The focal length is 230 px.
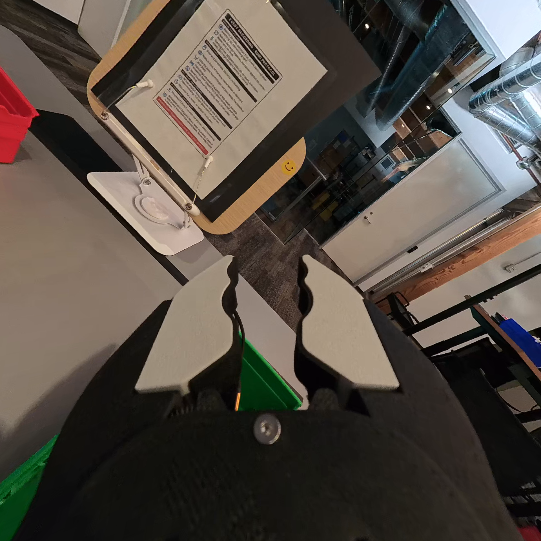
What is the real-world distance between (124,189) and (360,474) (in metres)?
0.600

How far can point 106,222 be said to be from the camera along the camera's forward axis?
0.419m

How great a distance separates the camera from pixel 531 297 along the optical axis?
3.983m

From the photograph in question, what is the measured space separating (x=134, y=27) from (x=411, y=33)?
5.074m

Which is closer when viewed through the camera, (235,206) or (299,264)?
(299,264)

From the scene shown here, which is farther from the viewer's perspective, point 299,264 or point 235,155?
point 235,155

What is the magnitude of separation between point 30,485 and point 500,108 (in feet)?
12.967

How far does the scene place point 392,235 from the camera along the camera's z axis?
147.39 inches

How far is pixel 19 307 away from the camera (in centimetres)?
26.8

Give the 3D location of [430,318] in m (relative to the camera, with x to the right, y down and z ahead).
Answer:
(1.117, 0.332, 1.580)

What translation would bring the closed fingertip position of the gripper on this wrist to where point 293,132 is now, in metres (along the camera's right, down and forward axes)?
(0.039, -0.220, 0.228)

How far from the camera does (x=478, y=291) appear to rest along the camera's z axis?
13.626ft

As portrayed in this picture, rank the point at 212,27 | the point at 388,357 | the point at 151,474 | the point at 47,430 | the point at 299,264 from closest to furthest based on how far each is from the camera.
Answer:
the point at 151,474 < the point at 388,357 < the point at 299,264 < the point at 47,430 < the point at 212,27

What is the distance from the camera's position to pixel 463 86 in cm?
230.9

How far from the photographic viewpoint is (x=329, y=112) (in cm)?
38.3

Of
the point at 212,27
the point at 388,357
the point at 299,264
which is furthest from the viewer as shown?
the point at 212,27

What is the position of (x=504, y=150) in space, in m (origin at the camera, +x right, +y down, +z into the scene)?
(3.002, -1.536, 2.908)

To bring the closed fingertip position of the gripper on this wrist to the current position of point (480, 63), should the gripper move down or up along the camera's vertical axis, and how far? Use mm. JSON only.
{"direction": "up", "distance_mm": 1796}

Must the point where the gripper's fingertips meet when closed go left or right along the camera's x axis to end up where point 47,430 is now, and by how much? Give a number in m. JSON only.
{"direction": "left", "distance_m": 0.225}

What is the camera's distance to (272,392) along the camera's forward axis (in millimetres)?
364

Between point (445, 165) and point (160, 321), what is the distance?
424.9 cm

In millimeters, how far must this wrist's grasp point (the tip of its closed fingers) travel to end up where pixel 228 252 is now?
1851

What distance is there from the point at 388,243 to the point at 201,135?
13.206 feet

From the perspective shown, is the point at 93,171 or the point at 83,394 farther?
the point at 93,171

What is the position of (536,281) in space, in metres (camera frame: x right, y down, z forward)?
(4.540, 0.190, 3.880)

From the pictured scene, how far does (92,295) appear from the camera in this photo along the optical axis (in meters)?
0.333

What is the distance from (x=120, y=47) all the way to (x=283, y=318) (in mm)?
1798
